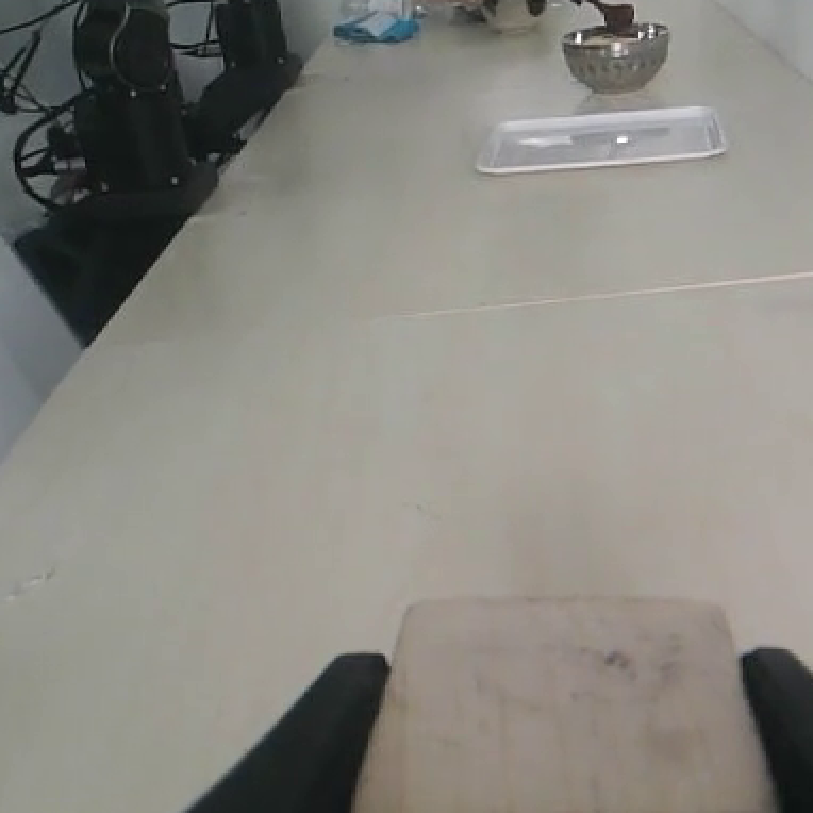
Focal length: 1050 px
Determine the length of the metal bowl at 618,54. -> 0.126 m
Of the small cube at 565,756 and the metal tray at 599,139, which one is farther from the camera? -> the metal tray
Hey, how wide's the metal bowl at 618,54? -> 0.078 m
